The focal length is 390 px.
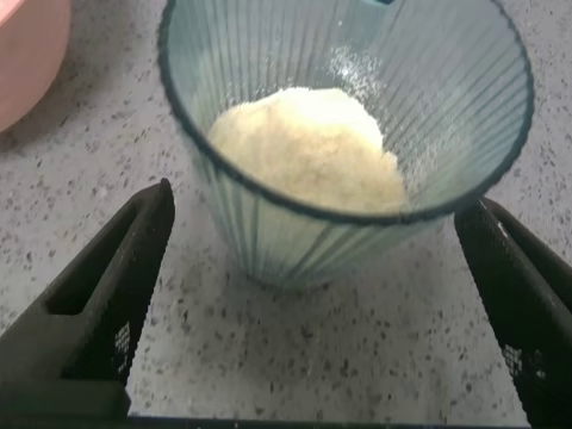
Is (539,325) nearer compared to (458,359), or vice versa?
(539,325)

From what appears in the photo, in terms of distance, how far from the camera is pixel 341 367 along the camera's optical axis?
0.163 m

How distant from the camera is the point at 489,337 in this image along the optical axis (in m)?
0.175

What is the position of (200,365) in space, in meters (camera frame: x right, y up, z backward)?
(-0.035, -0.062, -0.157)

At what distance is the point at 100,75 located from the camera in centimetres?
20.1

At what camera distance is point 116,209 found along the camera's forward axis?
0.176 metres

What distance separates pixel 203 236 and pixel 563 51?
25.3 centimetres

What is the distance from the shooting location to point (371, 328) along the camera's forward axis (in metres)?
0.170

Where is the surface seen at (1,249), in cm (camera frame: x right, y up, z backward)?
(-12.3, -1.5, -16.4)

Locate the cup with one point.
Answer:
(297, 243)

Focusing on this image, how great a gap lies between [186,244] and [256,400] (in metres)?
0.073

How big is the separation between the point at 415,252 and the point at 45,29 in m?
0.179

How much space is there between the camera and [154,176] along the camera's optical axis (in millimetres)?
184

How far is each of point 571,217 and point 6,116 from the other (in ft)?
0.881

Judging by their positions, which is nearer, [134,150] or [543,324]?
[543,324]

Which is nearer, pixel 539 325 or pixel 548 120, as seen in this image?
pixel 539 325

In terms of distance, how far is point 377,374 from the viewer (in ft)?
0.536

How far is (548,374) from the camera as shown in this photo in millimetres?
79
